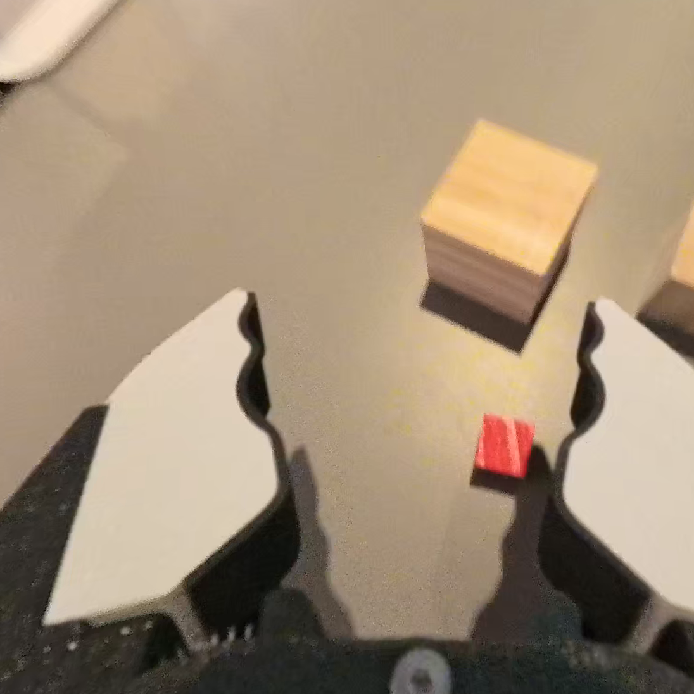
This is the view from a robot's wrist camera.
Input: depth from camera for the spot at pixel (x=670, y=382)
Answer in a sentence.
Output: From the viewpoint of this photo, the spot at pixel (x=670, y=382) is 8.7 cm away.
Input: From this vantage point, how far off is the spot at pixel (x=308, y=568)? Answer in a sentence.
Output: Relative to the camera, the spot at pixel (x=308, y=568) sits at a depth of 20.8 cm.
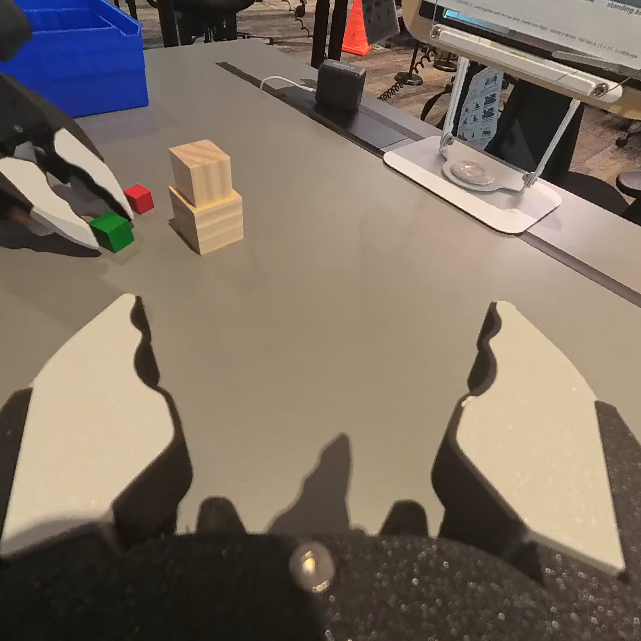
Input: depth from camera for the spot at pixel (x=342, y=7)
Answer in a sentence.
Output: From the viewpoint of this photo, the spot at pixel (x=342, y=7) is 216.9 cm away.
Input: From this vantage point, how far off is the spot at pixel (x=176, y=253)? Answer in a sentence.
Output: Relative to the camera, the spot at pixel (x=176, y=253) sits at a depth of 36.0 cm.
